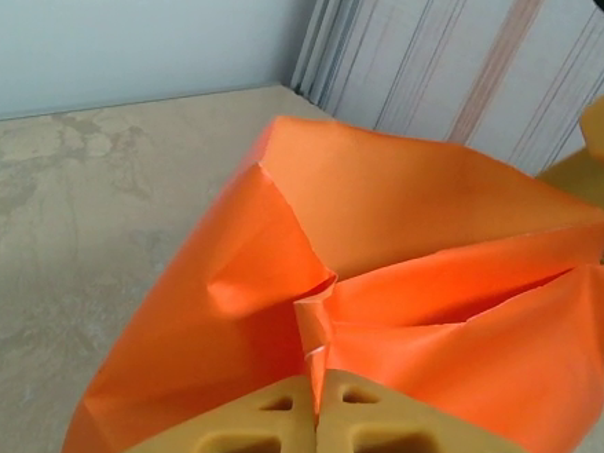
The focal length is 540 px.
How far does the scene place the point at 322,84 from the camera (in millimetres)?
823

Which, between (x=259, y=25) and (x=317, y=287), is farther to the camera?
(x=259, y=25)

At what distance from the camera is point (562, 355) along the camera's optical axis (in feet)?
0.505

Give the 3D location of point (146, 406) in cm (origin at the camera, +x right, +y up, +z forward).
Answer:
(-3.0, -3.4, 10.4)

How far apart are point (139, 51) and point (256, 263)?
0.617 meters

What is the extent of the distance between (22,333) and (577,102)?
606 millimetres

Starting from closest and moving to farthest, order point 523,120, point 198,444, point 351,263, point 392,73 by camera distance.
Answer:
1. point 198,444
2. point 351,263
3. point 523,120
4. point 392,73

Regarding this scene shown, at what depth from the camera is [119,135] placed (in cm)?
52.3

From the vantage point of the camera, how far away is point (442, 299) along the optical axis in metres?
0.134

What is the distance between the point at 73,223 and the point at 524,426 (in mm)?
353

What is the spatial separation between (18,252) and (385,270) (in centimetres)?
32.1

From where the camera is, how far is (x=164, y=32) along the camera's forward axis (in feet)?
2.144

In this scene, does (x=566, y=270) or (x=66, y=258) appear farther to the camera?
(x=66, y=258)

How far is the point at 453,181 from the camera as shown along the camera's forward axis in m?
0.154

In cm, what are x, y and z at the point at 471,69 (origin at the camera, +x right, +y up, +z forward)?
(21.8, 20.2, 67.7)

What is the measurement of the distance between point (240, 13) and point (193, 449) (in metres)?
0.741

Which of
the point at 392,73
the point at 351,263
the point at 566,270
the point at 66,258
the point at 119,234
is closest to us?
the point at 351,263

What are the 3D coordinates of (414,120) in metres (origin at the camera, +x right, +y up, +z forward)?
(0.159, 0.149, 0.746)

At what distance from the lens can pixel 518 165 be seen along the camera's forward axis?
0.675 m

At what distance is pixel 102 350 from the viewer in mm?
323

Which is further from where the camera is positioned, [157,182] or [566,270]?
[157,182]

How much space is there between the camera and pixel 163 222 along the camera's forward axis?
0.438 m

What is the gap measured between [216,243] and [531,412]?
0.326 feet
